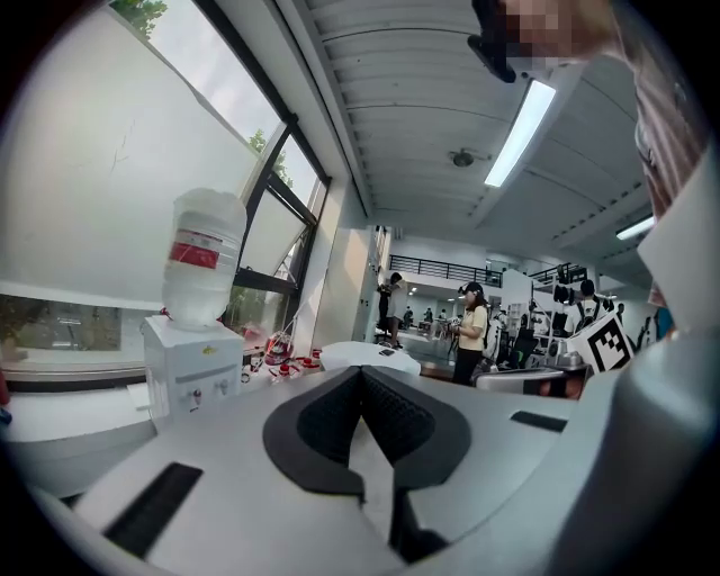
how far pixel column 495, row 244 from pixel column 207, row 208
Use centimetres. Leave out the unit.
382.3
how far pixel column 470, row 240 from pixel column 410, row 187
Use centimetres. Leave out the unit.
152.4
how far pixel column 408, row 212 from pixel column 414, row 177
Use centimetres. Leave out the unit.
95.8
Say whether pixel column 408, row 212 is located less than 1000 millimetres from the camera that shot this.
No
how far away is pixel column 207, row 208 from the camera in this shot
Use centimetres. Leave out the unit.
38.4
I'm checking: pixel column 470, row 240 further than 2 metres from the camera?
Yes
